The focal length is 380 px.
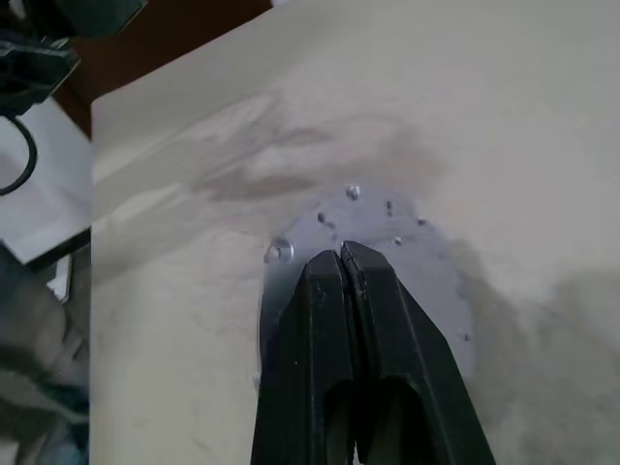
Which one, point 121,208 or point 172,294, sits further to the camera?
point 121,208

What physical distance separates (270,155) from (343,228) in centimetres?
20.8

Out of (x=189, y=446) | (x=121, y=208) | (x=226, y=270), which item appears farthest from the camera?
(x=121, y=208)

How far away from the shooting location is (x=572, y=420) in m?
0.130

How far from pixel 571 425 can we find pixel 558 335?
33mm

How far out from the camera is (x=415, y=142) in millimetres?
253

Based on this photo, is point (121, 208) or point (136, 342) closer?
point (136, 342)

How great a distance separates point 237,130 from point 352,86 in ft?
0.362

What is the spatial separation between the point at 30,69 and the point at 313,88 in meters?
0.225

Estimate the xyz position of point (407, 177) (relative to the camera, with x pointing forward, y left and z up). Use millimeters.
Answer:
(235, -63, 34)

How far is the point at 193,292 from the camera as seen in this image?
0.235 m

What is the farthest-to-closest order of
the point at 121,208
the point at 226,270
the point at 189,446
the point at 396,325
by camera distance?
the point at 121,208, the point at 226,270, the point at 189,446, the point at 396,325

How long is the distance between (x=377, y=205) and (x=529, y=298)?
90 millimetres

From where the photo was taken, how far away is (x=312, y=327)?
6.5 centimetres

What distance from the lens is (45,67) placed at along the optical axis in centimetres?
19.0

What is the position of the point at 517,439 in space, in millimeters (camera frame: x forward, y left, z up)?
(132, -74, -72)

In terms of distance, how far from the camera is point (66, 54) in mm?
195

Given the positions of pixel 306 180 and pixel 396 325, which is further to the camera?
pixel 306 180

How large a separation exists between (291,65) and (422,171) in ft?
0.781

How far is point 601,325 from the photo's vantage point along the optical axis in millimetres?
145

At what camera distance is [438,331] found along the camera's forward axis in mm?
67

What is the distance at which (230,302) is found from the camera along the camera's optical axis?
0.715ft

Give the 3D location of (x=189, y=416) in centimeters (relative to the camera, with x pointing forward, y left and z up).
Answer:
(18.0, 5.5, -8.7)
